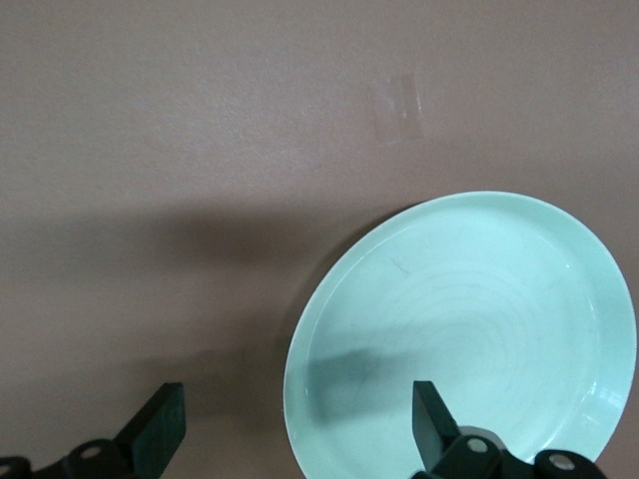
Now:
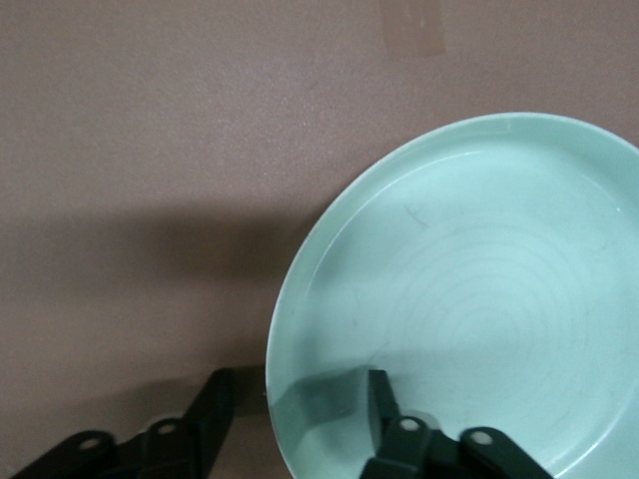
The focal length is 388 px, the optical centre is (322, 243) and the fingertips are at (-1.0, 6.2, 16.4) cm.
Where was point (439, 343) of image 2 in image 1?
[419, 365]
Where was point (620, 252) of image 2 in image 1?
[564, 289]
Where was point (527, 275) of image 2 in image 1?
[490, 310]
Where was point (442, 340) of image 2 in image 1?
[422, 363]
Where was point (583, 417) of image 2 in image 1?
[537, 421]
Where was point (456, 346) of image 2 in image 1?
[433, 367]
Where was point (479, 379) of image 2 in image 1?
[452, 393]
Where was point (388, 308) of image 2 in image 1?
[379, 339]
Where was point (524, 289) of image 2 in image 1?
[488, 321]
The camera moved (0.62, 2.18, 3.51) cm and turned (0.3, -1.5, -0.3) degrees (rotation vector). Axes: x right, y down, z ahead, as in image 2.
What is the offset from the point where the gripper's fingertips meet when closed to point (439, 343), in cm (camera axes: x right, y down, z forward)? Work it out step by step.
Match in image 1: (419, 365)
Lens distortion: small
Corrected for the turn = (419, 365) rotated by (-0.3, 1.5, 0.3) degrees = (429, 369)
Disparity in y = 369 - 343 = 26 px
Pixels from centre = 369 - 243 = 126 px
Depth = (focal length · move down - pixels from centre · move ahead) / disparity = (388 · 2.18 - 126 · 3.51) / 26 = (845.84 - 442.26) / 26 = 403.58 / 26 = 15.5 cm
Right of the camera = (x - centre x) · depth / focal length = (439 - 322) · 15.5 / 388 = 4.7 cm
Down from the camera = (y - centre y) · depth / focal length = (343 - 243) · 15.5 / 388 = 4.0 cm
Offset = (right, down, depth) - fingertips = (4.7, 4.0, 15.5) - (-1.0, 6.2, 16.4) = (5.7, -2.2, -0.9) cm
Is that point where the fingertips would close? no
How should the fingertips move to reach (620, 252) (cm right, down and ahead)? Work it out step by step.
Match in image 1: (564, 289)
Lens distortion: small
Corrected for the turn = (564, 289) rotated by (-0.3, 1.5, 0.3) degrees = (578, 293)
Disparity in x = 578 - 620 = -42 px
Pixels from centre = 578 - 322 = 256 px
Depth = (focal length · move right - pixels from centre · move ahead) / disparity = (388 · 0.62 - 256 · 3.51) / (-42) = (240.56 - 898.56) / (-42) = -658 / (-42) = 15.7 cm
Right of the camera = (x - centre x) · depth / focal length = (620 - 322) · 15.7 / 388 = 12.1 cm
Down from the camera = (y - centre y) · depth / focal length = (252 - 243) · 15.7 / 388 = 0.4 cm
Offset = (right, down, depth) - fingertips = (12.1, 0.4, 15.7) - (-1.0, 6.2, 16.4) = (13.1, -5.8, -0.7) cm
Is that point where the fingertips would close? no
